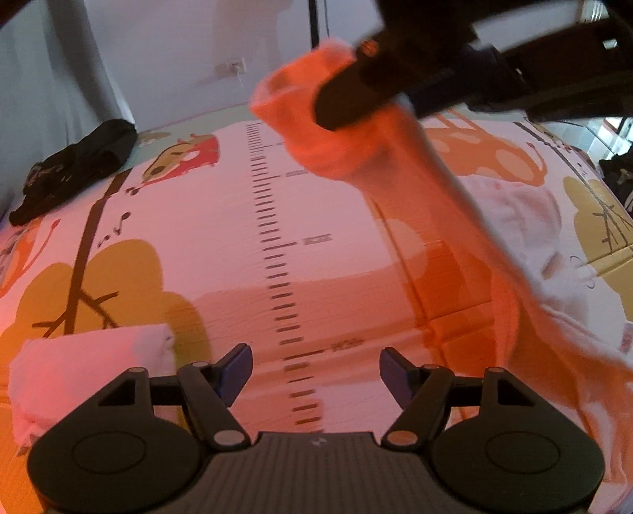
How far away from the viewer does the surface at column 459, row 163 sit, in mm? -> 372 mm
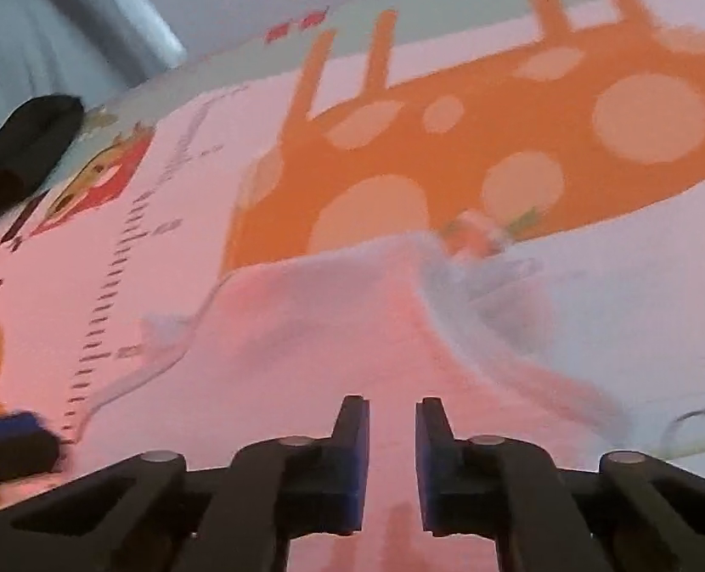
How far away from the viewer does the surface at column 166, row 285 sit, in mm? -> 437 mm
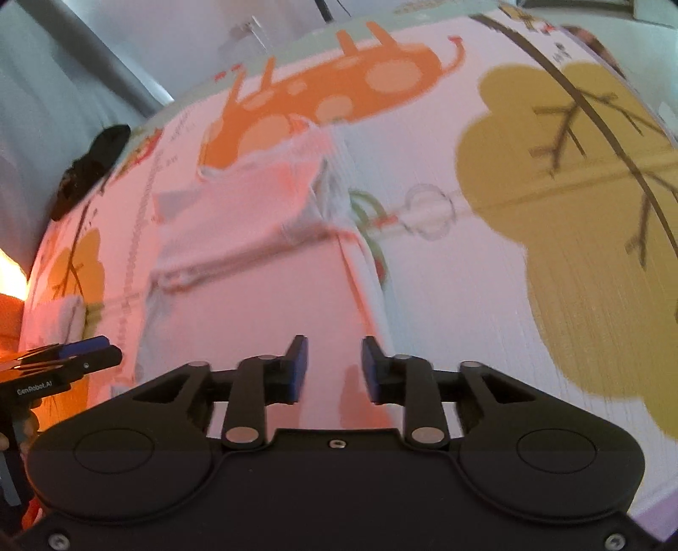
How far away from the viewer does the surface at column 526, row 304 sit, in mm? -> 196 mm
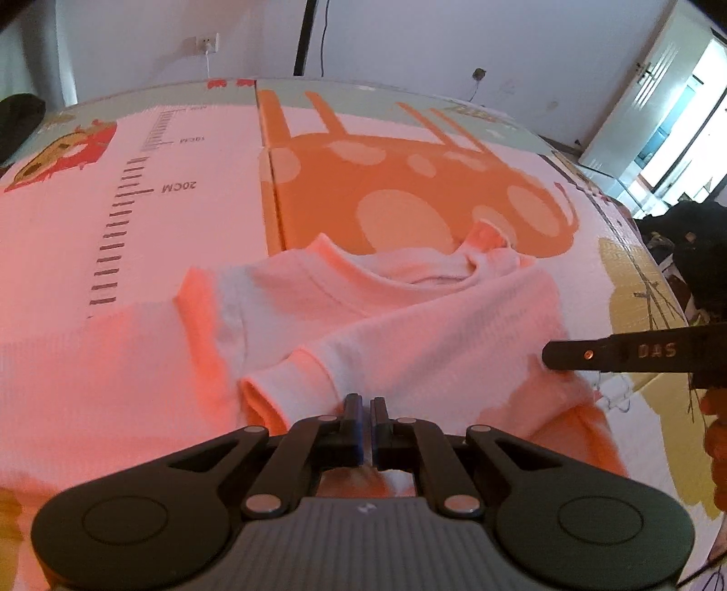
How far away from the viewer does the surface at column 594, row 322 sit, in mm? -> 274 mm
